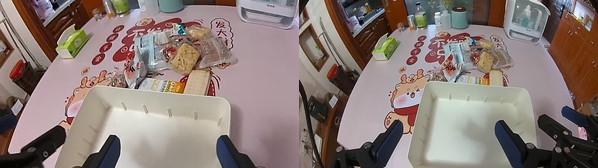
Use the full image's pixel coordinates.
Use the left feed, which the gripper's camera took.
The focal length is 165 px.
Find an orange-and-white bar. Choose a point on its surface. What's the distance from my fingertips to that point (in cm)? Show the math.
Where the fingertips would meet: at (169, 139), depth ≈ 12.9 cm
Orange-and-white bar: at (165, 86), depth ≈ 41.6 cm
Forward = object depth - fingertip depth = 41.6 - 12.9 = 28.7 cm
Right of the fingertips ≈ -0.9 cm
Down from the fingertips ≈ -5.5 cm
Straight-line distance = sqrt(forward^2 + right^2 + down^2) = sqrt(28.7^2 + (-0.9)^2 + (-5.5)^2) = 29.2 cm
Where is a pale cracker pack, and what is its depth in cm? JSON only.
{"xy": [197, 80], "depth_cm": 41.5}
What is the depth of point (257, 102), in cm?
36.3
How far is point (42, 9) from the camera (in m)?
1.052
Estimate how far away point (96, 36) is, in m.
0.681
